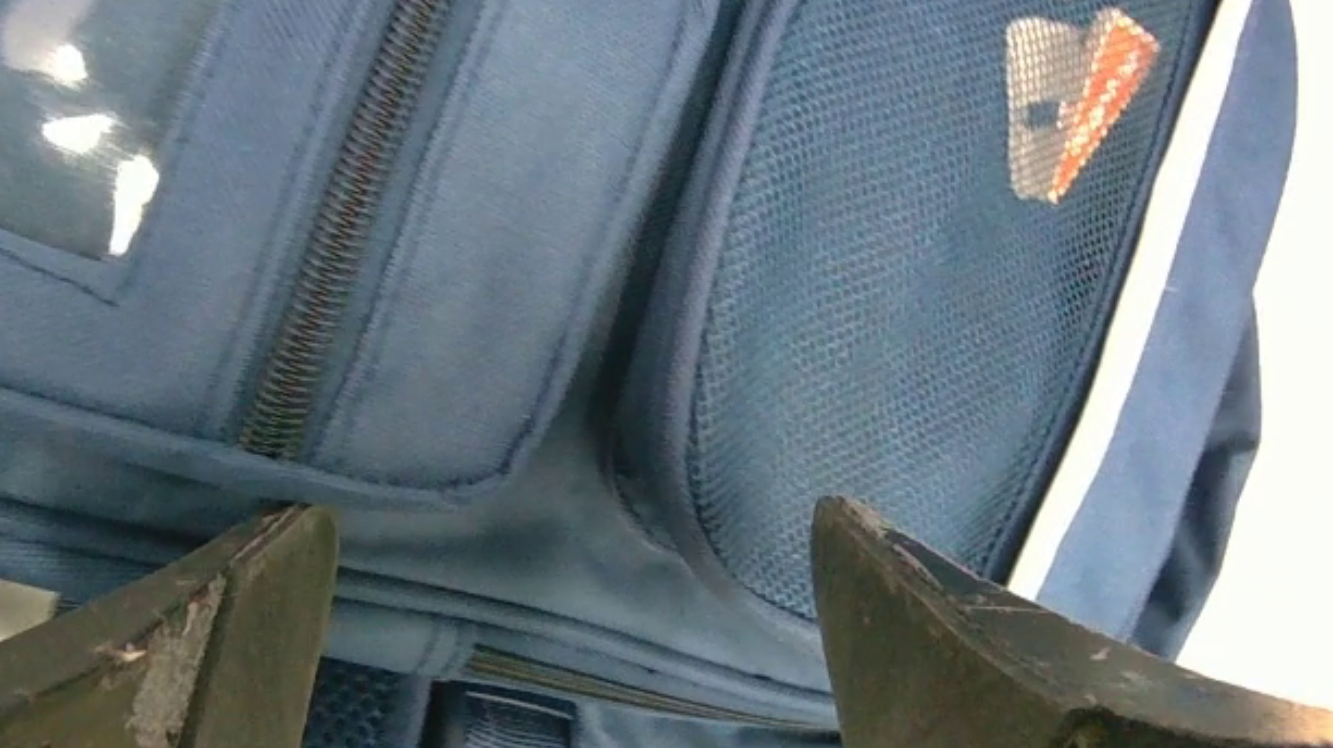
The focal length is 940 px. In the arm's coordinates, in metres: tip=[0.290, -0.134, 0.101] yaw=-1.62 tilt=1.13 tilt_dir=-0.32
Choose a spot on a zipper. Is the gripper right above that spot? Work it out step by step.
Zipper: at (270, 433)
Where the gripper would land: (558, 522)
Gap right in the image: about -0.047 m
Gap up in the image: about 0.011 m
Image right, in the arm's axes = (cos(yaw), sin(yaw)) = (cos(-1.62), sin(-1.62)) = (-0.049, -0.999)
Image up, in the arm's axes = (-sin(yaw), cos(yaw)) = (0.999, -0.049)
Move = gap right * image right + gap up * image up = -0.047 * (-0.049, -0.999) + 0.011 * (0.999, -0.049) = (0.013, 0.046) m
Target = tip + move = (0.290, -0.134) + (0.013, 0.046) = (0.303, -0.088) m
Length of the move = sqrt(0.013^2 + 0.046^2) = 0.048 m
Lined up (within 0.02 m)? 0.048 >= 0.02, so no
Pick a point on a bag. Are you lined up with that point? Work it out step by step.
Bag: at (553, 220)
Where the gripper would land: (558, 522)
Gap right in the image: about -0.010 m
Gap up in the image: about 0.044 m
Image right, in the arm's axes = (cos(yaw), sin(yaw)) = (cos(-1.62), sin(-1.62)) = (-0.049, -0.999)
Image up, in the arm's axes = (-sin(yaw), cos(yaw)) = (0.999, -0.049)
Move = gap right * image right + gap up * image up = -0.010 * (-0.049, -0.999) + 0.044 * (0.999, -0.049) = (0.044, 0.008) m
Target = tip + move = (0.290, -0.134) + (0.044, 0.008) = (0.334, -0.126) m
Length of the move = sqrt(0.044^2 + 0.008^2) = 0.045 m
Lined up (within 0.02 m)? 0.045 >= 0.02, so no
